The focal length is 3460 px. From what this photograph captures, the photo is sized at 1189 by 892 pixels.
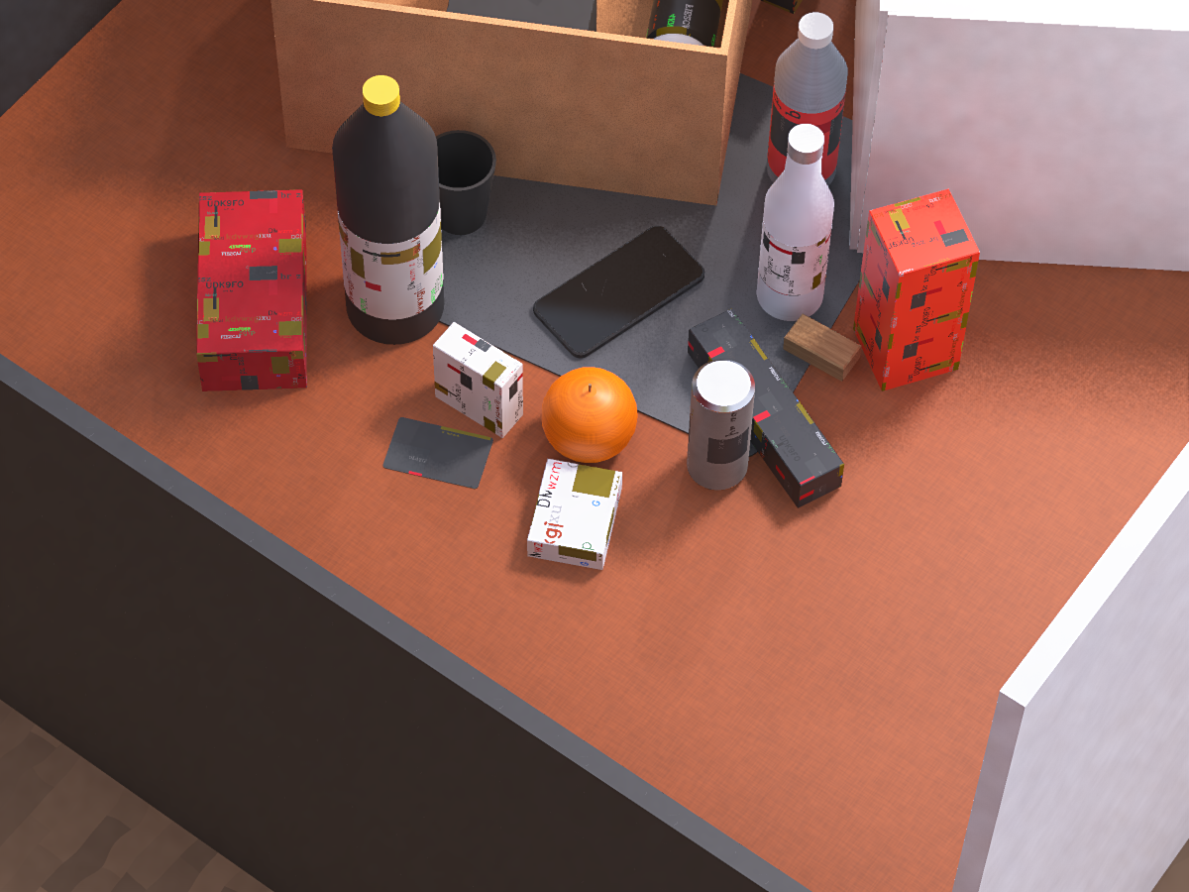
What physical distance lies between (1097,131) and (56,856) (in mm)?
1287

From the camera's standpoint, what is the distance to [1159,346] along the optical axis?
10.110 ft

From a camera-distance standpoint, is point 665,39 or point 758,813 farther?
point 665,39

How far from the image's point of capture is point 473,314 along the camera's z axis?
3.088 m

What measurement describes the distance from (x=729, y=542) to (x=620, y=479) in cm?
10.8

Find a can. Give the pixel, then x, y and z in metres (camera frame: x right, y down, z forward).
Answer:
[720, 424], at (0.106, -0.018, 2.899)

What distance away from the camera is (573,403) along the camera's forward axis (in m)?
2.955

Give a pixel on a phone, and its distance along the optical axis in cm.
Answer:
(618, 291), 309.3 cm

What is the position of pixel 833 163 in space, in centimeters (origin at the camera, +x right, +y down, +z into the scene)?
(21.7, -25.7, 314.3)

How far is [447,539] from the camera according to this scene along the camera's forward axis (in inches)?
116.86

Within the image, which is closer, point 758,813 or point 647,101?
point 758,813

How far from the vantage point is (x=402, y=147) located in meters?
2.859

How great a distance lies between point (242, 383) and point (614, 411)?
13.27 inches

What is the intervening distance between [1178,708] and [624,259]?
0.638m

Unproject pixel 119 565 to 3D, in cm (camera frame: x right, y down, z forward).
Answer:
(-41.8, 10.5, 304.5)

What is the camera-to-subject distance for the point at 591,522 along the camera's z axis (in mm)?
2946

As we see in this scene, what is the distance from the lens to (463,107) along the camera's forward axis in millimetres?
3090

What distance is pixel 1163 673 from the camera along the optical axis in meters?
2.730

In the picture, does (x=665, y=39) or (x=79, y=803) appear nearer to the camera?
(x=665, y=39)
